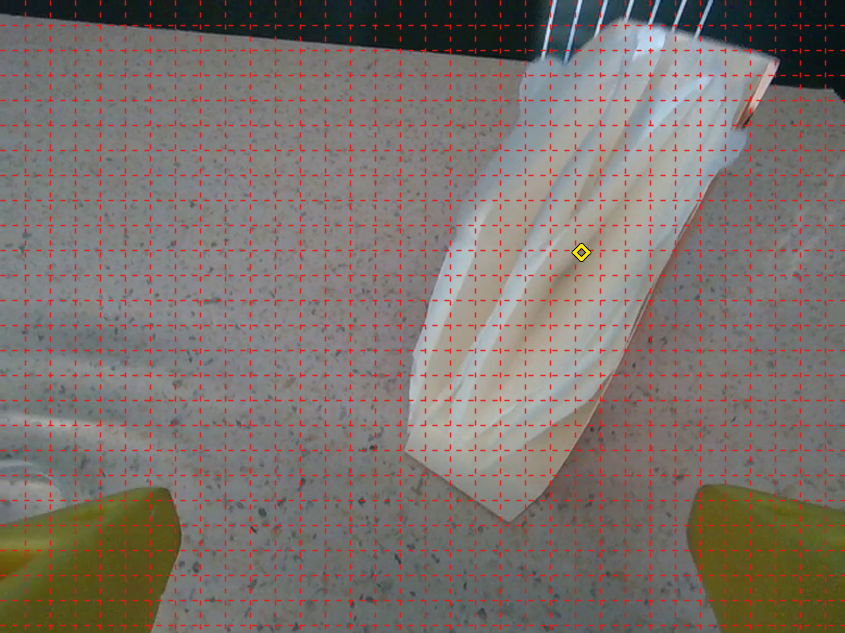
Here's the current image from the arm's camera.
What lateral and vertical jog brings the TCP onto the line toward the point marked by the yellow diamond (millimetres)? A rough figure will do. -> 41 mm to the right, 27 mm up
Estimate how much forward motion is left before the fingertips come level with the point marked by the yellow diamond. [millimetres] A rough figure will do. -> 66 mm
